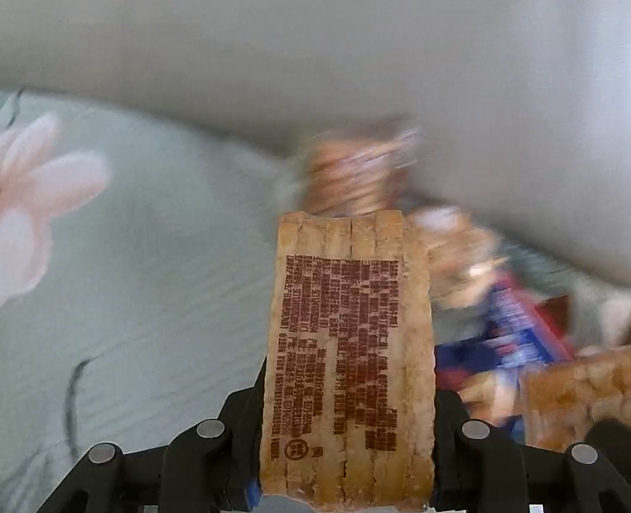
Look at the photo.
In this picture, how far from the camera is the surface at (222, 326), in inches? 8.5
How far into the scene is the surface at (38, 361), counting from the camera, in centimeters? 17.4
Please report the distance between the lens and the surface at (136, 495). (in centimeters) 6.4
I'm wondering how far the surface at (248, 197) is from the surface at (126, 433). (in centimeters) 18.1
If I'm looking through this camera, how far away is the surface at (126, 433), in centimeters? 17.0
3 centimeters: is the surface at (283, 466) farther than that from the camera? yes
